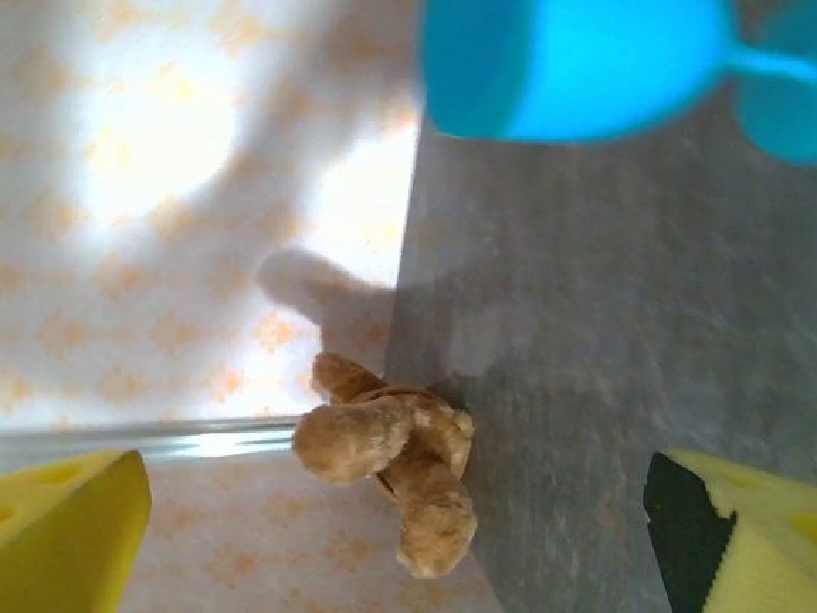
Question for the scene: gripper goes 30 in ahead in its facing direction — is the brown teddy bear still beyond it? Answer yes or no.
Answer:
No
